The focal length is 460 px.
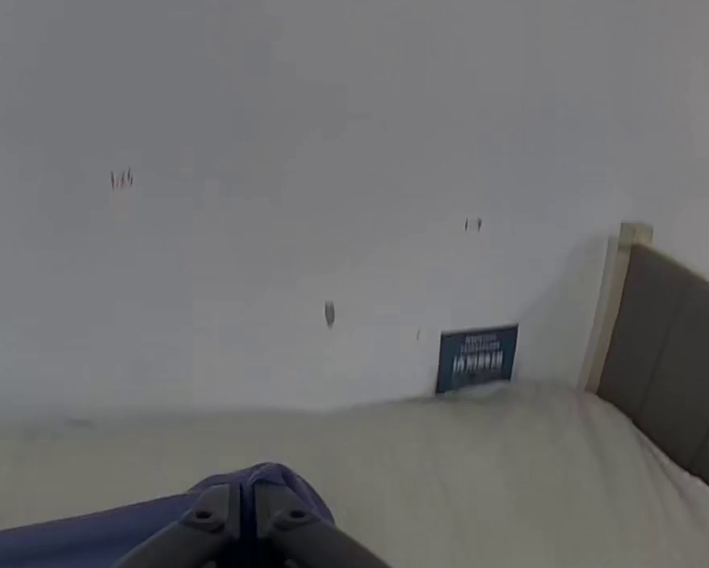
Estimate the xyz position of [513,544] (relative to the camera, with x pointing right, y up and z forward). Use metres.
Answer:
(0.235, -0.344, 0.546)

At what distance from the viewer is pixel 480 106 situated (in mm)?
756

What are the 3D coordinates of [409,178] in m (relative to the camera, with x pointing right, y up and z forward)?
(0.097, 0.179, 0.777)

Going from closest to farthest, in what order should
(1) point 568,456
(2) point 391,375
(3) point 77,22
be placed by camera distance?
(3) point 77,22, (1) point 568,456, (2) point 391,375

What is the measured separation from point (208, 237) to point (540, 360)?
745mm

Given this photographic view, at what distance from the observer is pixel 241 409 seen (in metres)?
0.86

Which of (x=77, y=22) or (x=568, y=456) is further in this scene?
(x=568, y=456)

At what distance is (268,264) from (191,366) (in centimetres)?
25.1

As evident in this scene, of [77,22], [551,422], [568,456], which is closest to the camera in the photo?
[77,22]

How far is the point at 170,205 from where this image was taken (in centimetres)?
71.1

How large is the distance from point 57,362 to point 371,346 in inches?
24.67

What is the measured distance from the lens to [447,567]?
51.9 cm

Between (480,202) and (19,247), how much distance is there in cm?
84.5

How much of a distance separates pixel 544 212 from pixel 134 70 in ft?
2.53

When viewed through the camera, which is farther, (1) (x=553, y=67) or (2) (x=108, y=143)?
(1) (x=553, y=67)

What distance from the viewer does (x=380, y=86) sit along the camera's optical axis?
0.71m

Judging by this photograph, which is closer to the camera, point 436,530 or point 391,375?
point 436,530

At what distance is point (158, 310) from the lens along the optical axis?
0.77 m

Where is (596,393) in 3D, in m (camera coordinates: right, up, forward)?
(0.530, -0.222, 0.902)

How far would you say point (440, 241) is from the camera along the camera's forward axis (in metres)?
0.83

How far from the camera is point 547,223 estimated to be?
0.86 meters

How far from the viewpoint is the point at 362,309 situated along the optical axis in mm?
847

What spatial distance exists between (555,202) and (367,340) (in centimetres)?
45.5
